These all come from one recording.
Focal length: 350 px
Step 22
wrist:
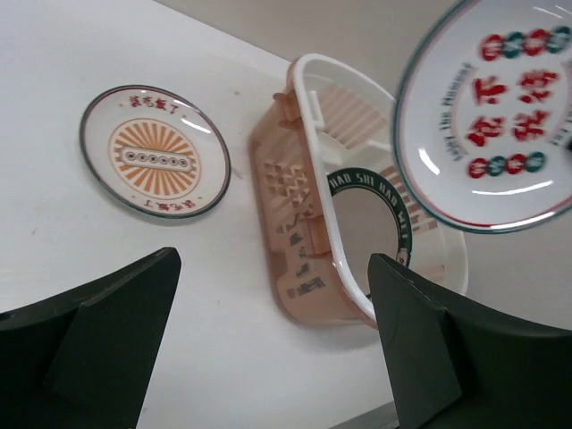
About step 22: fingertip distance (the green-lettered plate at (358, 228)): 33 cm.
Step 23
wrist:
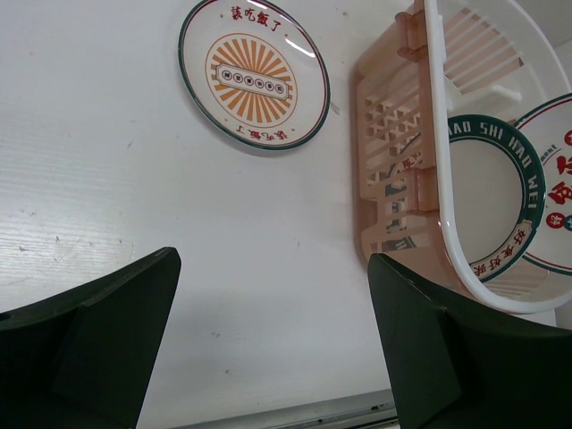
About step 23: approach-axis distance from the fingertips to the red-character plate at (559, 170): 18 cm.
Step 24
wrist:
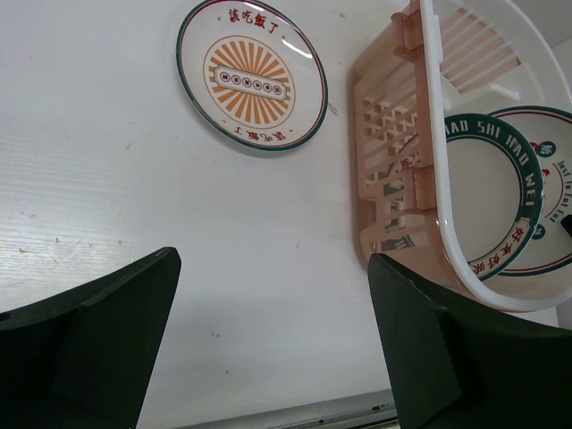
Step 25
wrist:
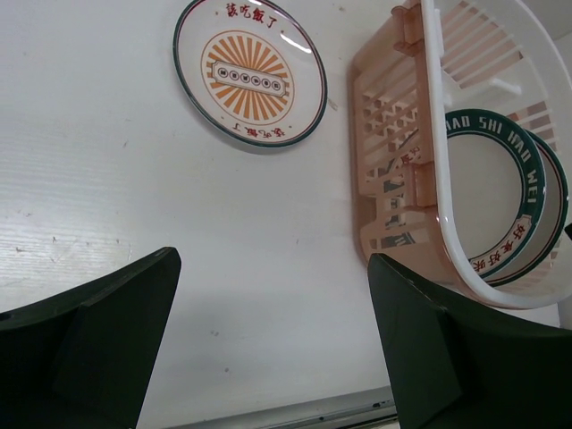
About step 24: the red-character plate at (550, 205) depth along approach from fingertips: 18 cm.
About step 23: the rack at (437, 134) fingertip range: 26 cm.
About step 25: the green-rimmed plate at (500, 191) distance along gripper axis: 17 cm.
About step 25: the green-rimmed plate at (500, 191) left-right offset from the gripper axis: 23 cm right.
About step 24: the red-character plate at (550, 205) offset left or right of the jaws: 30 cm right.
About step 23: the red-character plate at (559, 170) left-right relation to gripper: Right.
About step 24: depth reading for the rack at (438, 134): 34 cm.
